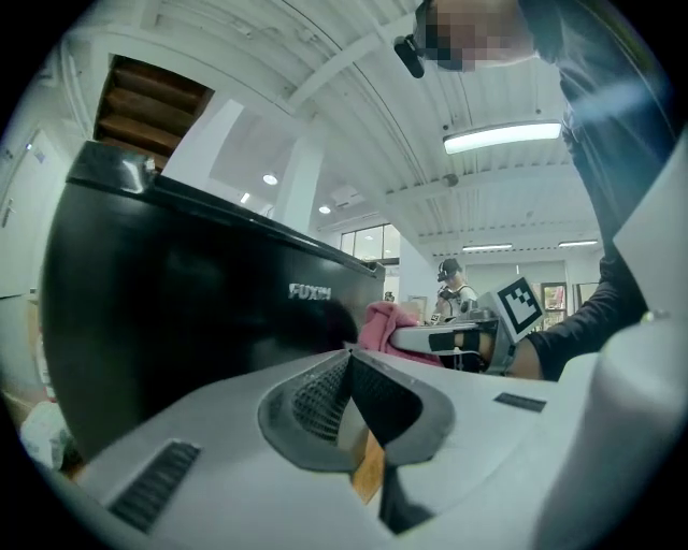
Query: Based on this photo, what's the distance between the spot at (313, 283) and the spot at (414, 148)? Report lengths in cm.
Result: 221.7
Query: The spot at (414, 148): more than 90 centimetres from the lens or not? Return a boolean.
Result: true
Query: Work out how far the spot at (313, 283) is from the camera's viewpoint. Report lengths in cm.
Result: 17.1
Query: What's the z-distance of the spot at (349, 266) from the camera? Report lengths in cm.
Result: 22.8
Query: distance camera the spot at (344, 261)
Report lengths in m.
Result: 0.215
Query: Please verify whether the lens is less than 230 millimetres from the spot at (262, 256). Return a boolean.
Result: true
